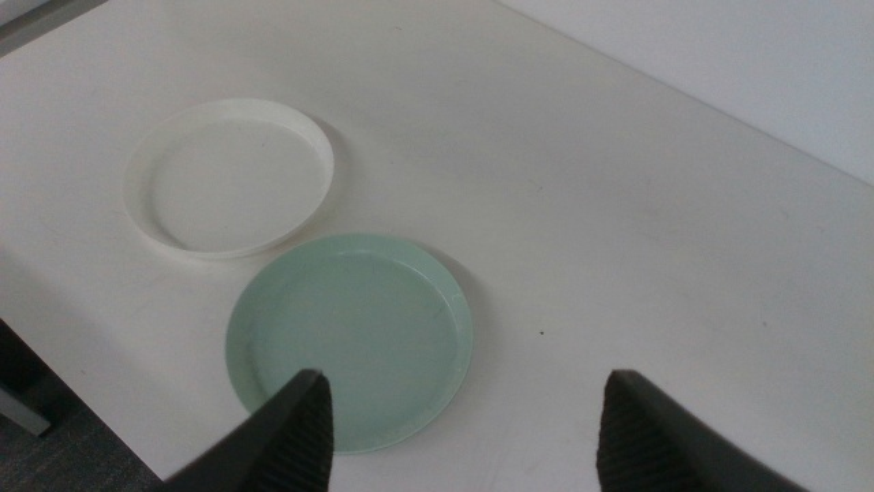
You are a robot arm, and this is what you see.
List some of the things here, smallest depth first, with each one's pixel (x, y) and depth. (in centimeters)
green plate: [389, 328]; 48.8 cm
white plate: [230, 178]; 57.5 cm

